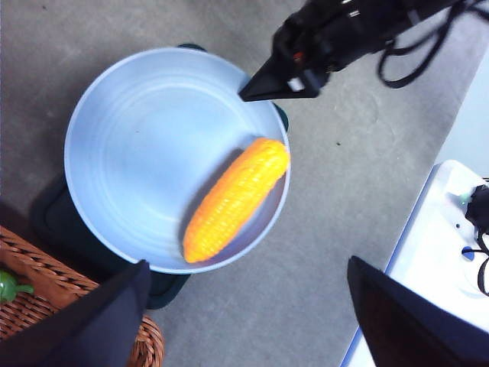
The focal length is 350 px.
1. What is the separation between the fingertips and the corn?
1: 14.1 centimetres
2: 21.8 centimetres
2
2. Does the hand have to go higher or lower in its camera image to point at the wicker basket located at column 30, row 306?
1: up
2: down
2
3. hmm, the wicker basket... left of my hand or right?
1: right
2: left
2
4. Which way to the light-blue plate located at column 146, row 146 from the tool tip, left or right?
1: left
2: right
1
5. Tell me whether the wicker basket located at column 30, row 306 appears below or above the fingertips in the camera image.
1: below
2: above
1
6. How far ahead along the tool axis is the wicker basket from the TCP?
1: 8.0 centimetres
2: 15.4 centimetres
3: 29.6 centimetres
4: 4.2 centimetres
2
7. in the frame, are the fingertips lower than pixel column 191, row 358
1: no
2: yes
1
